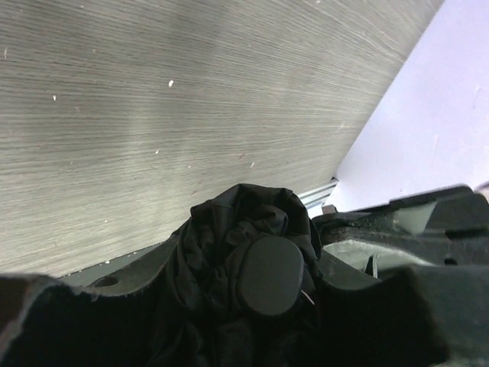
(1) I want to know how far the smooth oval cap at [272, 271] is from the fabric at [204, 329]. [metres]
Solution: 0.024 metres.
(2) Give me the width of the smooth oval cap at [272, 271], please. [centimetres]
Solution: 1.5 centimetres.
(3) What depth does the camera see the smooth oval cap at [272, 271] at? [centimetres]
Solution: 7.5 centimetres.
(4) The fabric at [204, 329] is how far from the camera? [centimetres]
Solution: 7.8 centimetres.
